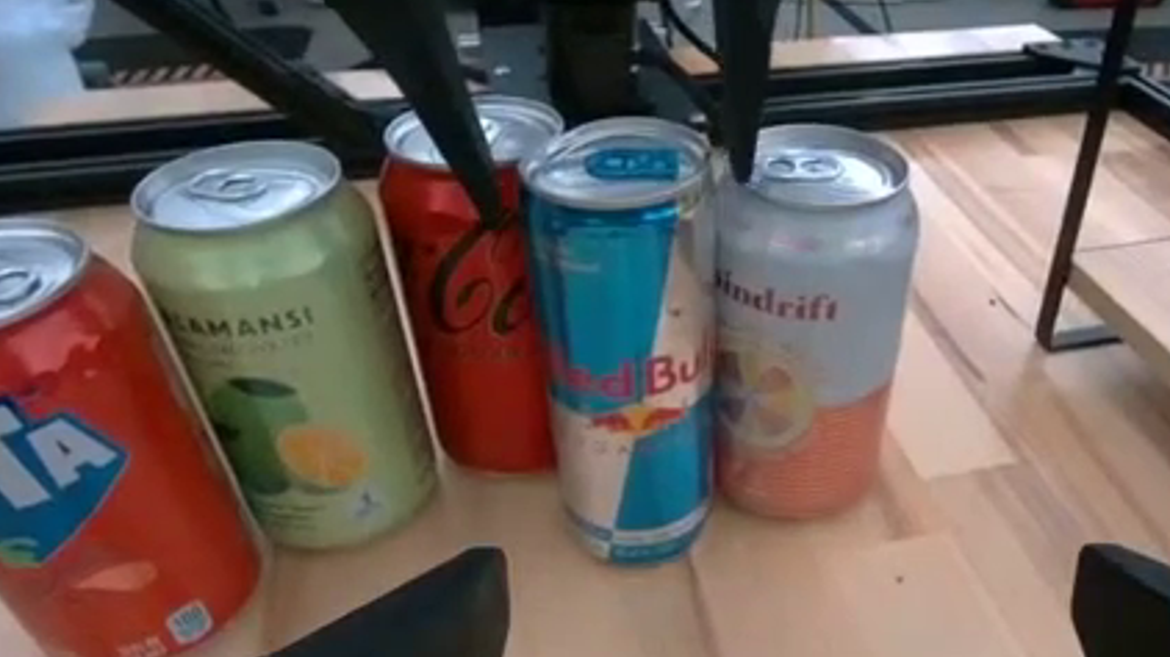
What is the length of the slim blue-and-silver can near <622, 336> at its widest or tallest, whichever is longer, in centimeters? Approximately 14.0 centimeters
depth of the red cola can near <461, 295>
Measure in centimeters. Approximately 27.9 centimeters
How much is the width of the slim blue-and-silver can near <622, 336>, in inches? Approximately 1.9 inches
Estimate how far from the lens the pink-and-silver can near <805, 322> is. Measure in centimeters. Approximately 26.5 centimeters
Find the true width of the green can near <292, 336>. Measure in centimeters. Approximately 6.2 centimeters
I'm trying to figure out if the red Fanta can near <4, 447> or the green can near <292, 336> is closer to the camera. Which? The red Fanta can
